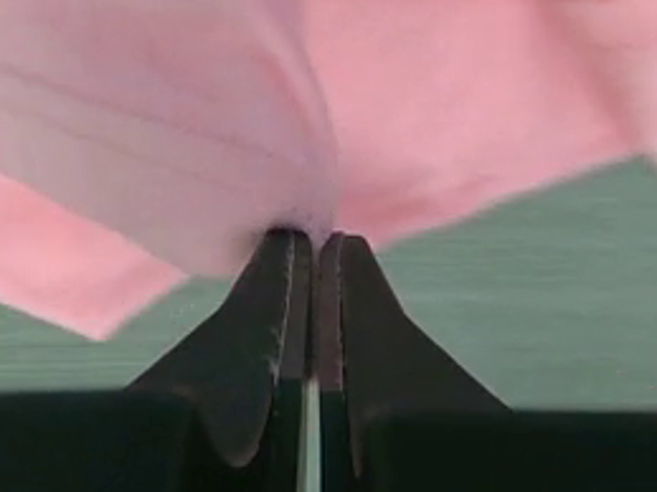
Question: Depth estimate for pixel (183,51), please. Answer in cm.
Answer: 19.7 cm or so.

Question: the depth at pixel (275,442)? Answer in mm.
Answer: That's 76 mm.

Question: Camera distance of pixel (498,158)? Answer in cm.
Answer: 27.9 cm or so.

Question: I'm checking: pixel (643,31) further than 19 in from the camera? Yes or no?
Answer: no

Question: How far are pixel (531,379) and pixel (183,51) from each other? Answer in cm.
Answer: About 16.5 cm apart.

